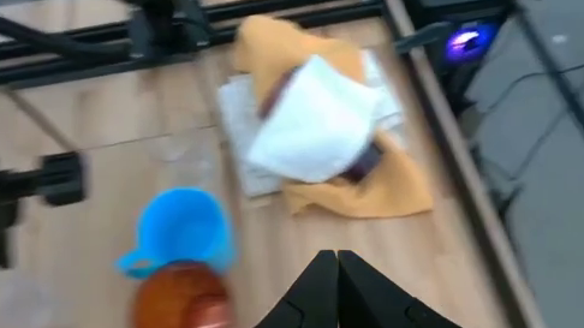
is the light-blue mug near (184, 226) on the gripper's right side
Nope.
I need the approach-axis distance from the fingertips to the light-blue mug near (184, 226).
32.6 centimeters along the approach axis.
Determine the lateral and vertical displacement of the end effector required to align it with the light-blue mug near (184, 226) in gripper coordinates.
Move the gripper 15.1 centimeters left and 13.9 centimeters down.
